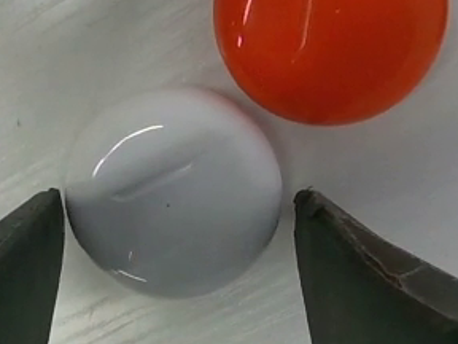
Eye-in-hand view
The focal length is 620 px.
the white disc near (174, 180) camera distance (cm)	13.7
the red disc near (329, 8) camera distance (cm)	12.5
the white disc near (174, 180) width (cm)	4.9
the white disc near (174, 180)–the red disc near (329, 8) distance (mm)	49
